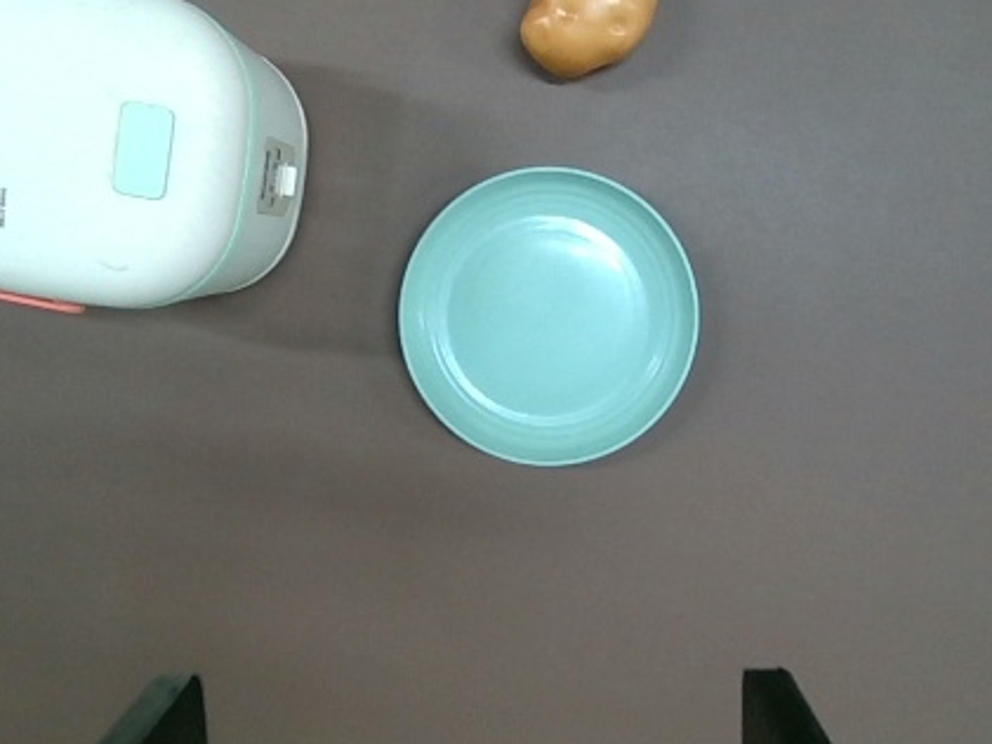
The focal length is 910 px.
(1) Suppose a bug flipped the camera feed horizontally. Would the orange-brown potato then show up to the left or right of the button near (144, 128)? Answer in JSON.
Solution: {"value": "left"}
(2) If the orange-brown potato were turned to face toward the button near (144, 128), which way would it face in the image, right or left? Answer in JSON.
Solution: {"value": "left"}
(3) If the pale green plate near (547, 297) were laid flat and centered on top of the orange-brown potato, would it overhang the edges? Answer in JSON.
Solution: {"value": "yes"}
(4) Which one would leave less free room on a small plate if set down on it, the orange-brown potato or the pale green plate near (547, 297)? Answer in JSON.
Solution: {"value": "the pale green plate"}
